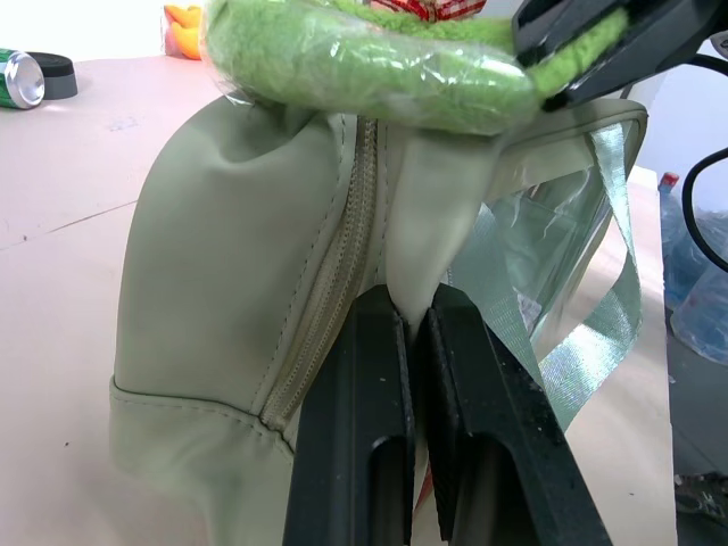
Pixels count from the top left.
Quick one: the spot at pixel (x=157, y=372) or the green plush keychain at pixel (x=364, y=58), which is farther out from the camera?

spot at pixel (x=157, y=372)

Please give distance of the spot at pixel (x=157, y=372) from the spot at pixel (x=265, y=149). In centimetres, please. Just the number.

6.2

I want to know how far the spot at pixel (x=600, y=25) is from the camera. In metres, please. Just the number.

0.071

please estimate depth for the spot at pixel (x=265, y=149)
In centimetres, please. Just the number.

9.6

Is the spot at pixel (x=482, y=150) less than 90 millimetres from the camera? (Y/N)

Y.

